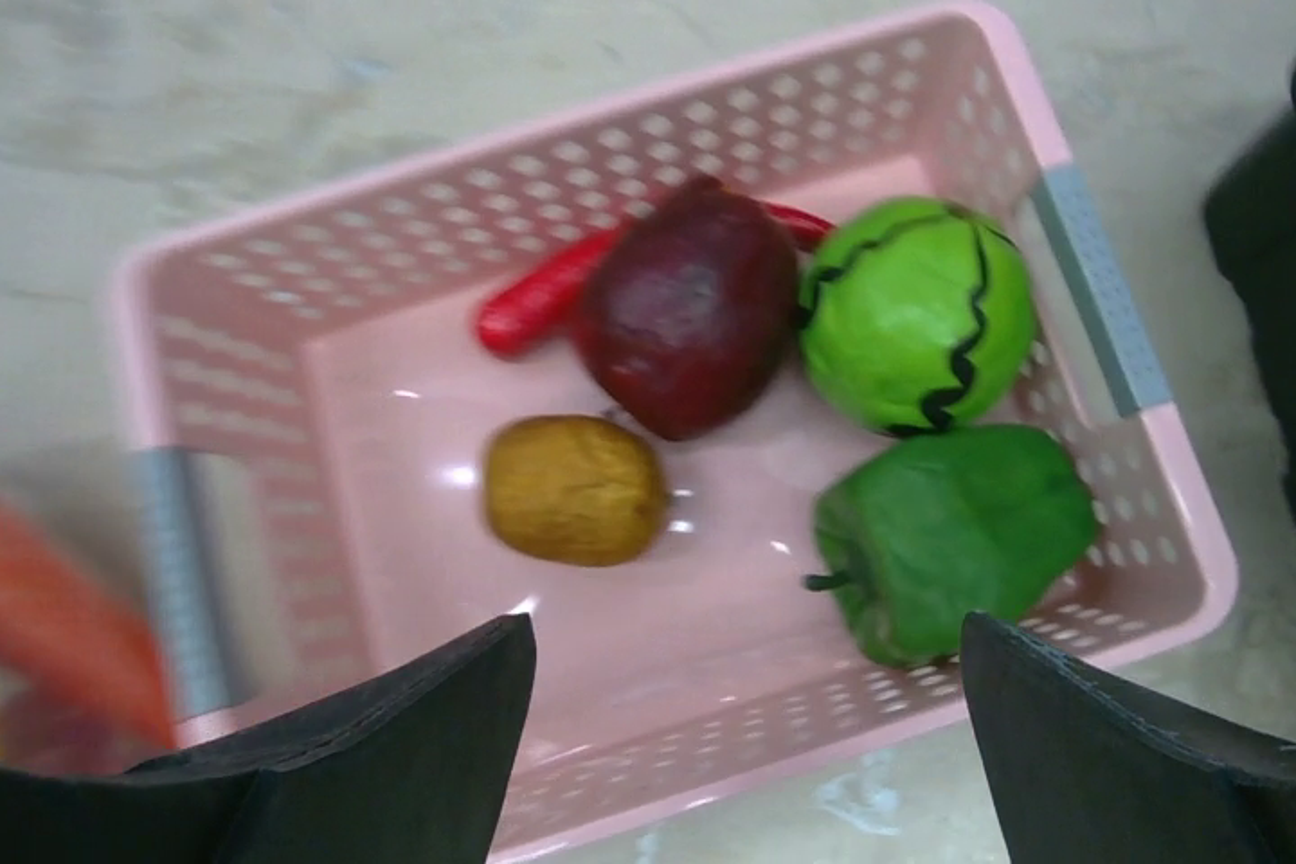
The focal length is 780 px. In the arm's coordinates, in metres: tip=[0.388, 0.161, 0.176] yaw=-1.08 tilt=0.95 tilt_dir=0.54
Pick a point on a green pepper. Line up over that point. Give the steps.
Green pepper: pixel (951, 531)
Spot straight below the gripper: (769, 624)
Gap right in the image ≈ 0.057 m
Gap up in the image ≈ 0.028 m
Image right, in the arm's axes = (cos(yaw), sin(yaw)) = (cos(-1.08), sin(-1.08)) = (0.471, -0.882)
Image up, in the arm's axes = (-sin(yaw), cos(yaw)) = (0.882, 0.471)
Move = gap right × image right + gap up × image up = 0.057 × (0.471, -0.882) + 0.028 × (0.882, 0.471) = (0.052, -0.037) m
Goal = tip + move = (0.388, 0.161) + (0.052, -0.037) = (0.440, 0.124) m
Distance to move = √(0.052² + (-0.037)²) = 0.064 m
Lined up already (within 0.02 m)? 0.064 ≥ 0.02, so no
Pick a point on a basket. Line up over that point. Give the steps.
Basket: pixel (249, 306)
Spot straight below the gripper: (769, 624)
Gap right in the image ≈ -0.185 m
Gap up in the image ≈ 0.112 m
Image right, in the arm's axes = (cos(yaw), sin(yaw)) = (cos(-1.08), sin(-1.08)) = (0.471, -0.882)
Image up, in the arm's axes = (-sin(yaw), cos(yaw)) = (0.882, 0.471)
Move = gap right × image right + gap up × image up = -0.185 × (0.471, -0.882) + 0.112 × (0.882, 0.471) = (0.012, 0.216) m
Goal = tip + move = (0.388, 0.161) + (0.012, 0.216) = (0.400, 0.377) m
Distance to move = √(0.012² + 0.216²) = 0.216 m
Lined up already (within 0.02 m)? 0.216 ≥ 0.02, so no
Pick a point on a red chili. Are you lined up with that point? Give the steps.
Red chili: pixel (528, 306)
Spot straight below the gripper: (769, 624)
Gap right in the image ≈ -0.088 m
Gap up in the image ≈ 0.116 m
Image right, in the arm's axes = (cos(yaw), sin(yaw)) = (cos(-1.08), sin(-1.08)) = (0.471, -0.882)
Image up, in the arm's axes = (-sin(yaw), cos(yaw)) = (0.882, 0.471)
Move = gap right × image right + gap up × image up = -0.088 × (0.471, -0.882) + 0.116 × (0.882, 0.471) = (0.061, 0.132) m
Goal = tip + move = (0.388, 0.161) + (0.061, 0.132) = (0.449, 0.293) m
Distance to move = √(0.061² + 0.132²) = 0.145 m
Lined up (within 0.02 m)? 0.145 ≥ 0.02, so no
